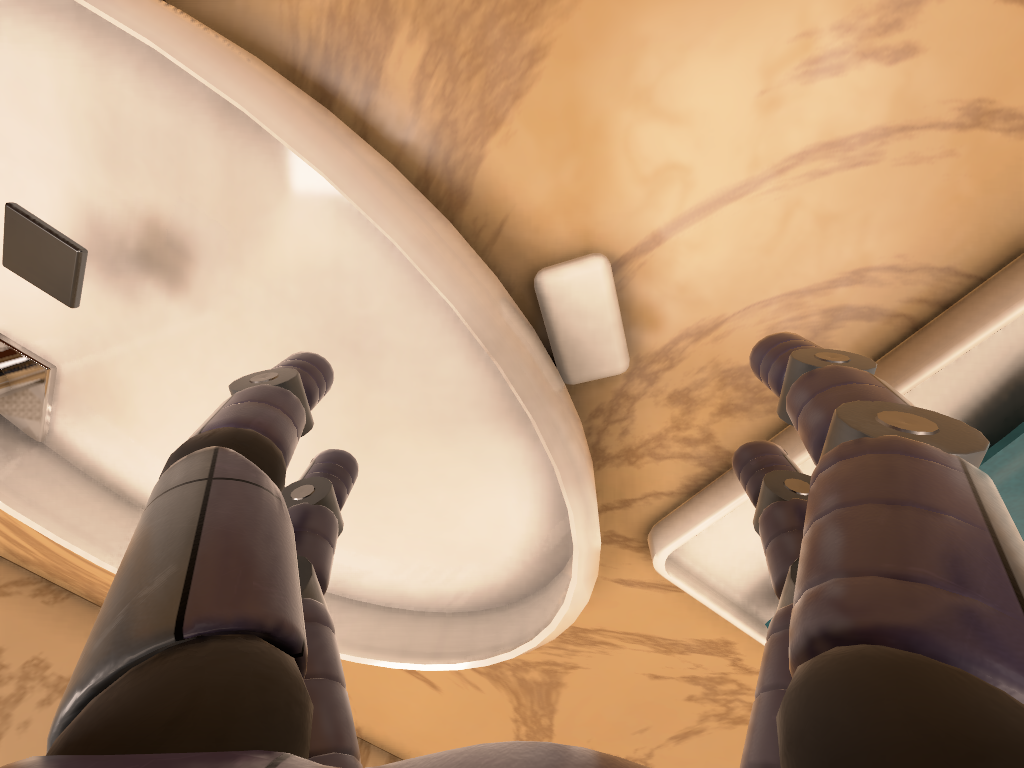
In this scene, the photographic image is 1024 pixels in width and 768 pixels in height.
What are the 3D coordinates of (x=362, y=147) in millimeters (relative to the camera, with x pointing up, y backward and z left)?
(117, -189, 74)

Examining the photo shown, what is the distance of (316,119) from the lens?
0.171 meters

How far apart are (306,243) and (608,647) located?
0.437 metres

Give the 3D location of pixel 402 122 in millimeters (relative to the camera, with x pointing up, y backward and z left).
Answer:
(145, -212, 61)

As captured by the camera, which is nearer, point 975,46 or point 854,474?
point 854,474

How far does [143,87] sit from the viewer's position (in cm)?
20.6

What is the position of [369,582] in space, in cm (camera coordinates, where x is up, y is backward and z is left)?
(-18.6, -35.9, 13.4)

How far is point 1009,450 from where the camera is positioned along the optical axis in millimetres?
209

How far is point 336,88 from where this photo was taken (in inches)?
8.23

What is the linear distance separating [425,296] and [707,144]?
17.3 centimetres

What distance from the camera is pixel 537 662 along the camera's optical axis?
406mm

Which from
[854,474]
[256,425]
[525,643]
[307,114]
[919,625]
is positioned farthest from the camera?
[525,643]

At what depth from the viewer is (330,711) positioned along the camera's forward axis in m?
0.075

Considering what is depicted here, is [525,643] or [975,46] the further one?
[525,643]

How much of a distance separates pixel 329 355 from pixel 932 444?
0.915 ft

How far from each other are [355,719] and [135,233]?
60.9 cm

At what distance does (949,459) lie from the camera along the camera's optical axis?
2.44 inches

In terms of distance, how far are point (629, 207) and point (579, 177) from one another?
0.107ft

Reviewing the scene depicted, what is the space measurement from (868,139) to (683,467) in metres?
0.210

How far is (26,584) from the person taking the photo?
450mm

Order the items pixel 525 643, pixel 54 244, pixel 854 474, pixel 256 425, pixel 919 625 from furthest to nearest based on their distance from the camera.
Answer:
pixel 525 643 > pixel 54 244 > pixel 256 425 > pixel 854 474 > pixel 919 625

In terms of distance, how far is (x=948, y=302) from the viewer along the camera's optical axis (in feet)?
0.702

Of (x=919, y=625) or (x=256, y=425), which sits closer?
(x=919, y=625)
